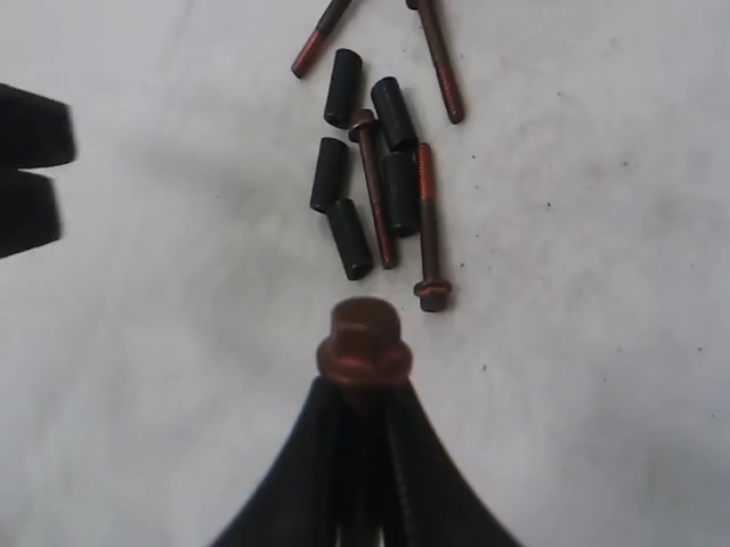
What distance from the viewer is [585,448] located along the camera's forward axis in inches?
9.28

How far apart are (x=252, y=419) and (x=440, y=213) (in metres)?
0.149

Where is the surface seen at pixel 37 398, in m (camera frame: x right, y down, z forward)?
(-0.226, 0.101, 0.392)

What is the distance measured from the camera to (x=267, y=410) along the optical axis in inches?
12.00

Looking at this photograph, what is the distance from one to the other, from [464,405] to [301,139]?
0.175 m

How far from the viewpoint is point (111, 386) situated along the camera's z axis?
36.7cm

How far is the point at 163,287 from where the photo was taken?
359mm

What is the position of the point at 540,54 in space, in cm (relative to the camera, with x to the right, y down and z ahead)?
(8.0, -9.2, 27.1)

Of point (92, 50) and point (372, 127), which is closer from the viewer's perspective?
point (372, 127)

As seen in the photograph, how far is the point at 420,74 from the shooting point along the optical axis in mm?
302

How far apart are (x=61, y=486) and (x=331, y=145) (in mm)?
280

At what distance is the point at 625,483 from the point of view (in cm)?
22.9

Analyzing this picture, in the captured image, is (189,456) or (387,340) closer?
(387,340)

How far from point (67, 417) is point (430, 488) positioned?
1.200ft

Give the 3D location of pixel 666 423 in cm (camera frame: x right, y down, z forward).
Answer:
(11.5, 6.7, 22.5)

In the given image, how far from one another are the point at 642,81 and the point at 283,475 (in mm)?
235

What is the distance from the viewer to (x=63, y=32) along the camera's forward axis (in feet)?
1.562

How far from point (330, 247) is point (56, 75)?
12.46 inches

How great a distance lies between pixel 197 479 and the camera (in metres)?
0.322

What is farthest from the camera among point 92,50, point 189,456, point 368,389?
point 92,50

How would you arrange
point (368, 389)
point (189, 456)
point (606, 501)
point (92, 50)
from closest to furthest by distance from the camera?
point (368, 389)
point (606, 501)
point (189, 456)
point (92, 50)

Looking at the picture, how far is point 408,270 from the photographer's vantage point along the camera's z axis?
0.282 m

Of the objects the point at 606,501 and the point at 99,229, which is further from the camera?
the point at 99,229
